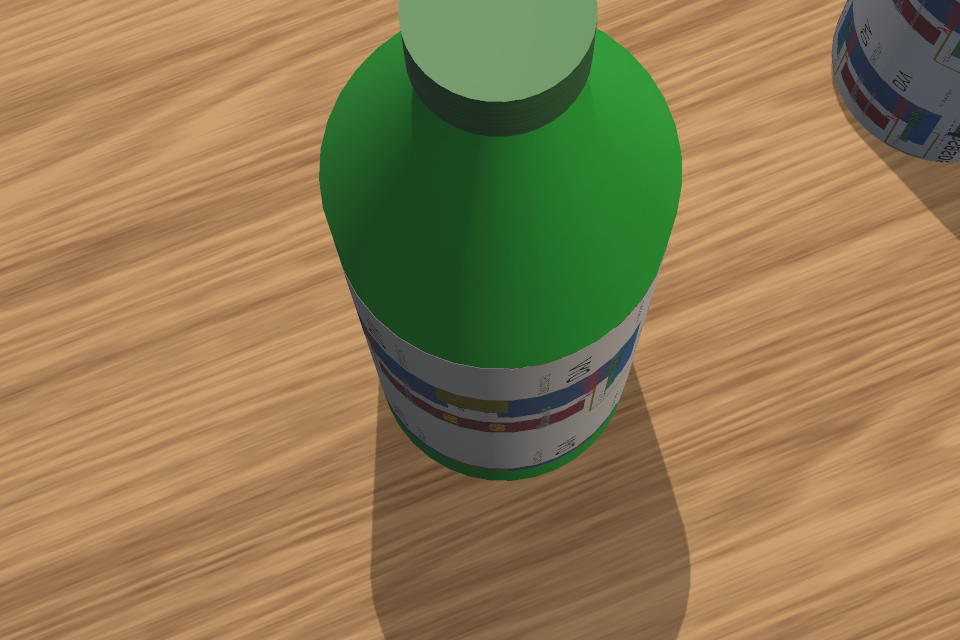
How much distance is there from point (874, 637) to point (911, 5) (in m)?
0.164

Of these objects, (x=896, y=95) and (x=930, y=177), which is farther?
(x=930, y=177)

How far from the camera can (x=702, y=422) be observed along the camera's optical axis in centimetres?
41.9

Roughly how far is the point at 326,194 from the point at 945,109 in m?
0.194

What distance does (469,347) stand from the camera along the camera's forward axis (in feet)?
0.936

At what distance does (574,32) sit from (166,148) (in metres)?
0.242

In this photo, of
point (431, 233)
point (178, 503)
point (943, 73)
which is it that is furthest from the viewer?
point (178, 503)

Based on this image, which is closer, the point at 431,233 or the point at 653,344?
the point at 431,233

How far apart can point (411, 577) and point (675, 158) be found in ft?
0.550

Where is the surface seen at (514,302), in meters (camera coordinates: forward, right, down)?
(0.272, 0.006, -0.003)

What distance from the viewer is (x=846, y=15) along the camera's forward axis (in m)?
0.424

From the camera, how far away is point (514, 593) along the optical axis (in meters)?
0.407

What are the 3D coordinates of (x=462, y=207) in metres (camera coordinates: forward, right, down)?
(0.257, -0.003, -0.019)

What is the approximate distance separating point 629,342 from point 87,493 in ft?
0.555

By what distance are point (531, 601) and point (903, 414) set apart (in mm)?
115

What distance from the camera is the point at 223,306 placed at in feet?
1.414

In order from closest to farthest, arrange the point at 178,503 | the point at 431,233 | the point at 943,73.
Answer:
the point at 431,233 < the point at 943,73 < the point at 178,503

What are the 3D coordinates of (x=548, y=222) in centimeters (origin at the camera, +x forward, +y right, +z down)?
(26.0, 1.2, -1.7)

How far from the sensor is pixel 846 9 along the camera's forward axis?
426mm

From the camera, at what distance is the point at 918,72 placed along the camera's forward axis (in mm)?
393

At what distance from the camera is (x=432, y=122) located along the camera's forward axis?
249mm

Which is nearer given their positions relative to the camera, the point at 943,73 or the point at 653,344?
the point at 943,73

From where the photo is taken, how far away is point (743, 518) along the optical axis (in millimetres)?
411
